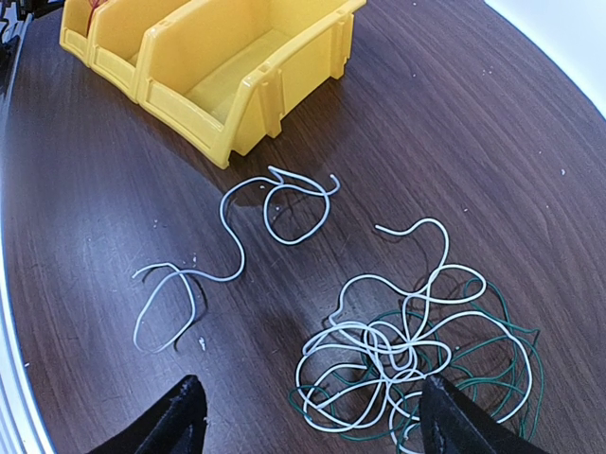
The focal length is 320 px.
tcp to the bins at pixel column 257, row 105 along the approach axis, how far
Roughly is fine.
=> 0.16 m
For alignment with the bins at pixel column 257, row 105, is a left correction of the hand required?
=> Yes
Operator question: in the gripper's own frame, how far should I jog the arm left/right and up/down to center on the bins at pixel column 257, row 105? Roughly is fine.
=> 0.04 m to the left, 0.08 m up
